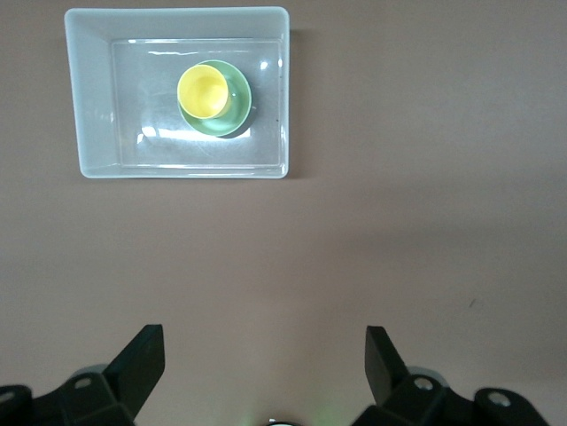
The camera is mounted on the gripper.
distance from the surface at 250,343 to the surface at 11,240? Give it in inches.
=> Around 19.5 in
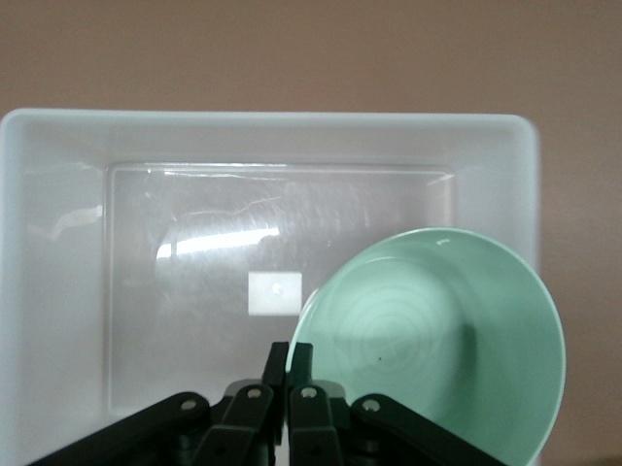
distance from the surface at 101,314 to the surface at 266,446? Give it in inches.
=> Around 10.5 in
